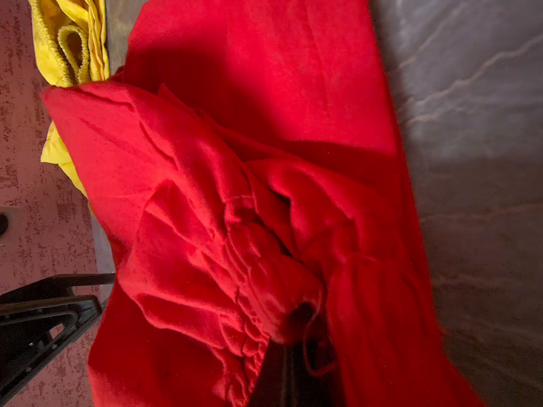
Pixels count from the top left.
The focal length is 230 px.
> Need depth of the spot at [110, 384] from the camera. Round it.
15 cm or so.
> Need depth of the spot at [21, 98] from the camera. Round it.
48 cm or so.
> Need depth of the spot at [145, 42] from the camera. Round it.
13 cm or so.
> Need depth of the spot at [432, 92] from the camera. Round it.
6 cm or so.
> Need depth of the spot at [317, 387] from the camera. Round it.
6 cm or so.
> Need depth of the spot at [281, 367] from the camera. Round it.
7 cm or so.
